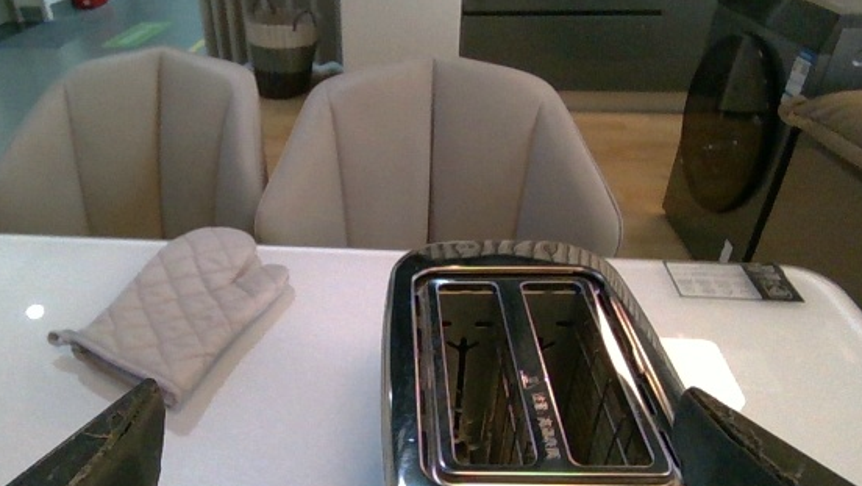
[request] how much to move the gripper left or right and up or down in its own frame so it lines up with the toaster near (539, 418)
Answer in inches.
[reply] right by 2.9 in, down by 5.7 in
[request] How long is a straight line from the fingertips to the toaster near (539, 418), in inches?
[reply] about 8.6 in
